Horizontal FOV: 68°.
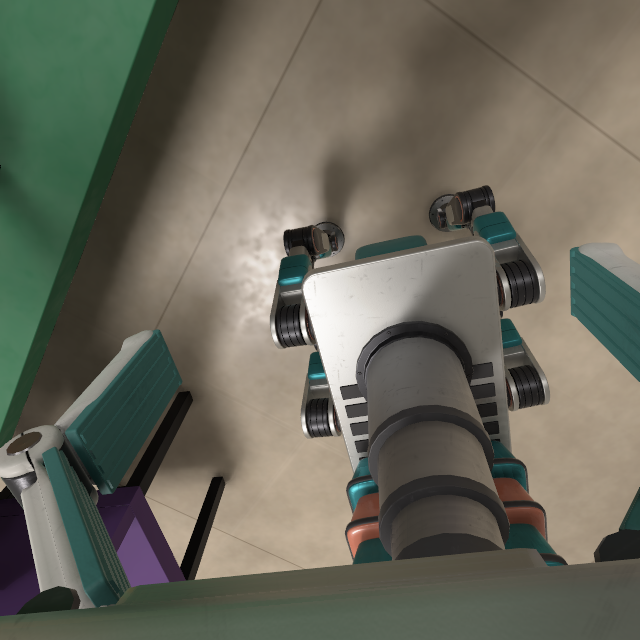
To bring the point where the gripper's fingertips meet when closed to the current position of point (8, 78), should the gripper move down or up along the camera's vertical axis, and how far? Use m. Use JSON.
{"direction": "up", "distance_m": 0.220}

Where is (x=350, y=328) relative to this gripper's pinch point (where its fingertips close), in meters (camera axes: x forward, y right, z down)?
(0.620, 0.037, 0.014)

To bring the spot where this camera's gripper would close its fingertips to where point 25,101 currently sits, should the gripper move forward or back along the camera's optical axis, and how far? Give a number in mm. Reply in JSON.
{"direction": "forward", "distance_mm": 271}

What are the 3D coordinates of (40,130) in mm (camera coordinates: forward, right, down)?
(454, -266, -180)

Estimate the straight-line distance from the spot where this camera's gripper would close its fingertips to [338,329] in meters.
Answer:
0.622

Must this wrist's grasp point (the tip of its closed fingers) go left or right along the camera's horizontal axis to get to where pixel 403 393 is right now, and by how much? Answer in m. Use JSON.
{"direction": "right", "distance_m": 0.099}

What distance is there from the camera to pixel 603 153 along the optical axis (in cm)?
115.4

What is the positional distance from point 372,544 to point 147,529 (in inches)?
28.10

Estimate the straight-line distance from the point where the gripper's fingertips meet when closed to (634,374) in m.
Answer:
0.085

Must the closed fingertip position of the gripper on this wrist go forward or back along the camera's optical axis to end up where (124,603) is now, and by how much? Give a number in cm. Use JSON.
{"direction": "back", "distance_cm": 11.1}

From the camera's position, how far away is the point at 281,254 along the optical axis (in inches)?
52.34

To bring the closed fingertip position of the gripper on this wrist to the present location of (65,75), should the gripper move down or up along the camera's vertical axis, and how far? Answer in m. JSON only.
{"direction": "up", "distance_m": 0.221}

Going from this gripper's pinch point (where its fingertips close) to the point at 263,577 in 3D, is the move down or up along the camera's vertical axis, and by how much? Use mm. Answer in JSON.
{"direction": "down", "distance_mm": 33}

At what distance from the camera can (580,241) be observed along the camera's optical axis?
1254 mm

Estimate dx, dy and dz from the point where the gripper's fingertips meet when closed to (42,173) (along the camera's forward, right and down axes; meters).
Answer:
(0.301, -0.288, -0.145)

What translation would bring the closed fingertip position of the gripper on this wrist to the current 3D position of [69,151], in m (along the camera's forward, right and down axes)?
(0.289, -0.255, -0.163)

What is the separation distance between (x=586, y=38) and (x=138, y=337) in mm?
1261

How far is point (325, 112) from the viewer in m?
1.156

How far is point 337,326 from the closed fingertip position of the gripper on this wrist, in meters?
0.620

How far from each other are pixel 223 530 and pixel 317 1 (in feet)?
5.798
